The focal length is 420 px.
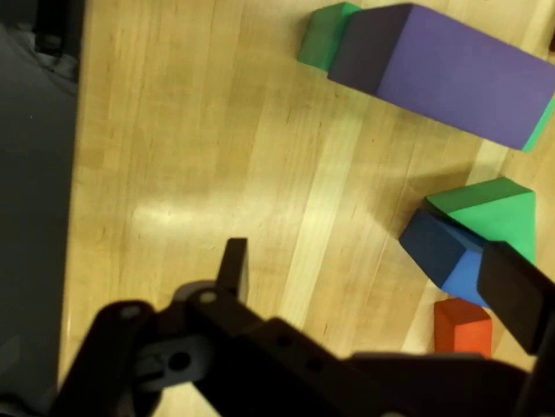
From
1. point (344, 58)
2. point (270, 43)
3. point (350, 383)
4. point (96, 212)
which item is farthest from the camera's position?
point (96, 212)

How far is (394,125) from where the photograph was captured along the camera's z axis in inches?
12.94

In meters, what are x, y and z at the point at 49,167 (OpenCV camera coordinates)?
(-0.634, -0.114, 1.198)

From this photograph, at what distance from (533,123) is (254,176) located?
0.649ft

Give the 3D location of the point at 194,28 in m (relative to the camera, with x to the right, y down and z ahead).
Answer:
(-0.055, -0.120, 0.285)

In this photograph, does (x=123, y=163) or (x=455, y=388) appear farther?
(x=123, y=163)

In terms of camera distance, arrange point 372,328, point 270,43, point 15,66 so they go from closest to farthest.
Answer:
1. point 270,43
2. point 372,328
3. point 15,66

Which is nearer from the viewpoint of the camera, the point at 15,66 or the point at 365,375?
the point at 365,375

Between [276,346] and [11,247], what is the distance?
1.41 meters

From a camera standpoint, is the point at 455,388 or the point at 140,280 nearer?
the point at 455,388

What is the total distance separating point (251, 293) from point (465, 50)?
263 mm

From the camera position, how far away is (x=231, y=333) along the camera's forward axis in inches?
3.78

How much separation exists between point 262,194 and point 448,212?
145mm

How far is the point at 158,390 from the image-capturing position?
0.368 ft

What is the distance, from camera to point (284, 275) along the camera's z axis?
36.5cm

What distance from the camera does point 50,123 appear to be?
1155 millimetres

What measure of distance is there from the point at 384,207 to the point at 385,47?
0.20 m

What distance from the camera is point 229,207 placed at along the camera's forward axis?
1.099ft

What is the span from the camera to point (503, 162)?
354mm

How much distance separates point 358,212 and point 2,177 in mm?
1176

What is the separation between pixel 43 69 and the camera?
1107 mm

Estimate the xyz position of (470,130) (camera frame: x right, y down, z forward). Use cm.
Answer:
(8.0, -3.2, 17.4)

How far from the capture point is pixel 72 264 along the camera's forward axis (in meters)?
0.34
